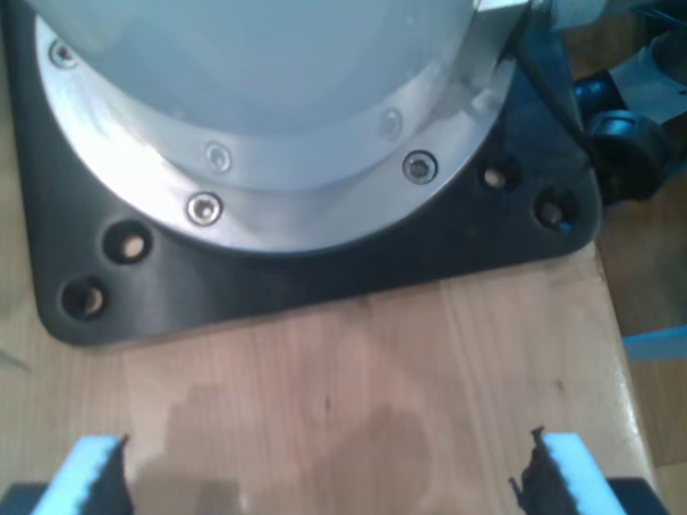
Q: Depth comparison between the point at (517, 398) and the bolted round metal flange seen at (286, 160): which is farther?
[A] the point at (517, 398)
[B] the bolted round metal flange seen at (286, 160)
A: [A] the point at (517, 398)
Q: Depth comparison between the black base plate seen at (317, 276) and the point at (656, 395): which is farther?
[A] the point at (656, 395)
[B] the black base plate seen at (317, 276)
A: [A] the point at (656, 395)
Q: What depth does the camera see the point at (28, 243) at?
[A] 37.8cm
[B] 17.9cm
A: [B] 17.9cm
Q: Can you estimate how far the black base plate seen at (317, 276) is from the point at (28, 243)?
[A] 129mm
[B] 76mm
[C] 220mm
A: [B] 76mm
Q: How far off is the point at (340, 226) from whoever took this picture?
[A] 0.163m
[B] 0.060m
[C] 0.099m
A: [A] 0.163m
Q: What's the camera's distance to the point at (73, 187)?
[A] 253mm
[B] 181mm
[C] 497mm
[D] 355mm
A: [B] 181mm
